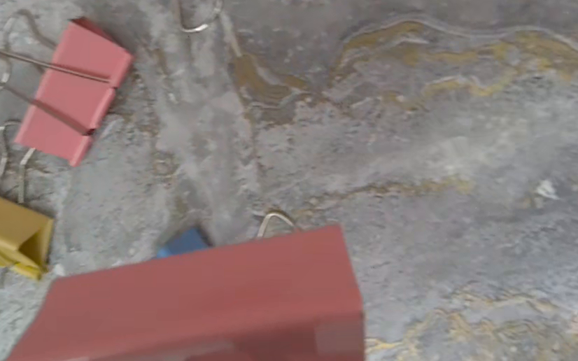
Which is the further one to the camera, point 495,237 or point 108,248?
point 108,248

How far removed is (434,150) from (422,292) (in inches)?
1.92

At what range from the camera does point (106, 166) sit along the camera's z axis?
19.9cm

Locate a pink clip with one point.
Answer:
(195, 324)

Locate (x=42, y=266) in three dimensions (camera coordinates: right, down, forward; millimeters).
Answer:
(-109, 36, 208)

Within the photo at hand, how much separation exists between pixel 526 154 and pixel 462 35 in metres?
0.043

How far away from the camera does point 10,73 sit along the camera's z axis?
204 millimetres

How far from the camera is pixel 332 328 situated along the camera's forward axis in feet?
0.235

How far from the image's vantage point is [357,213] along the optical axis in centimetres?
17.5

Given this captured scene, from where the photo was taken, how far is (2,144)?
20.9 centimetres

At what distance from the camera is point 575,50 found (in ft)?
0.492

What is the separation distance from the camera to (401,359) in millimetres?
179

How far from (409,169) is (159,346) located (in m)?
0.117

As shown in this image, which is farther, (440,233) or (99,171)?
(99,171)

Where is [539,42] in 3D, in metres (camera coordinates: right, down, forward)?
(0.081, -0.042, 0.152)

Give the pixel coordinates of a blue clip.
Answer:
[182, 242]

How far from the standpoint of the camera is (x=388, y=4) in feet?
0.530

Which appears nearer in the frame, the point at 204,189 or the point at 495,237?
the point at 495,237

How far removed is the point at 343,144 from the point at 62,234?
13.1 cm
